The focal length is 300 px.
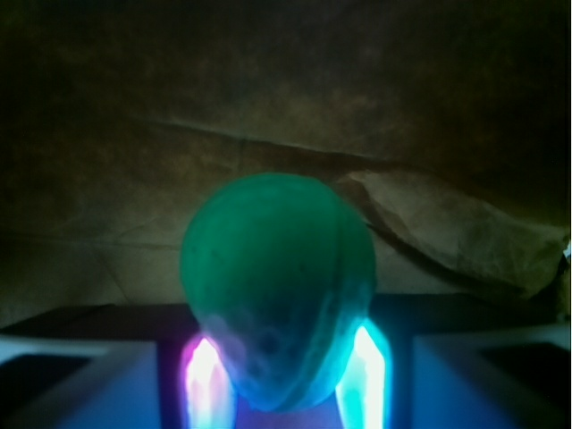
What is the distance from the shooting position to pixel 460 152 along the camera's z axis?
52 mm

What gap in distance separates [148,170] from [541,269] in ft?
0.282

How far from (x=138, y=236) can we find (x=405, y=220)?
0.211 ft

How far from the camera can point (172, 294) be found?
6.8cm

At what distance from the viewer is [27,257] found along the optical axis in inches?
2.64

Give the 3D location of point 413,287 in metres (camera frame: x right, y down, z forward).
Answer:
(0.035, 0.017, 0.071)

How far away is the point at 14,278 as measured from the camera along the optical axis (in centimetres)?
6.5

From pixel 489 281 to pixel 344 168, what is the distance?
0.041 meters

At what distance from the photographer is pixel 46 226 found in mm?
68

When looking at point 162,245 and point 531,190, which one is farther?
point 162,245

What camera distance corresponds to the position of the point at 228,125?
0.056 meters

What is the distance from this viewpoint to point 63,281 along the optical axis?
66 millimetres

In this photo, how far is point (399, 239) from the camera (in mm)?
72

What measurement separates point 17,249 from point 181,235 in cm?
4.1

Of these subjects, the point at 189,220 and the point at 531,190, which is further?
the point at 189,220

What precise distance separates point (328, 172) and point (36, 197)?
0.067 metres

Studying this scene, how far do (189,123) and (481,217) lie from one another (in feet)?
0.205

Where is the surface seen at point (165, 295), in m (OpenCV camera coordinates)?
(-0.025, 0.018, 0.068)

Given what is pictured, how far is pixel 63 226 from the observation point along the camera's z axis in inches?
2.70

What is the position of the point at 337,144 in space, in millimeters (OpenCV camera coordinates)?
(13, -14, 56)
